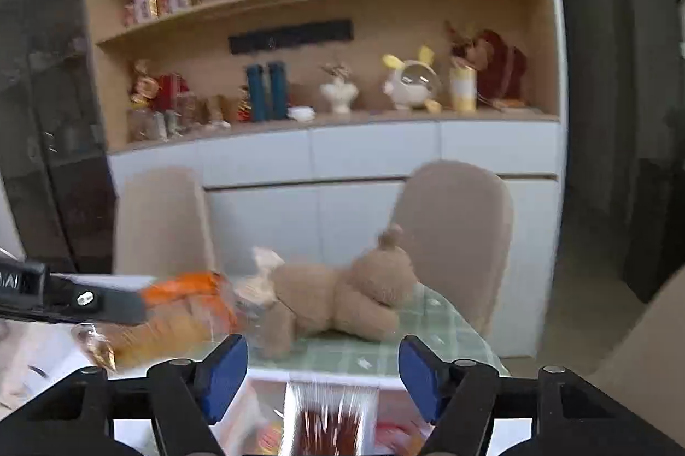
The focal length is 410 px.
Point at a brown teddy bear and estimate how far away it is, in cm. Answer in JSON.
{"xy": [359, 298], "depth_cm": 53.2}
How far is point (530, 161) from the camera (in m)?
1.166
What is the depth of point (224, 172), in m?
1.377
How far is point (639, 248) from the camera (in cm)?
165.1
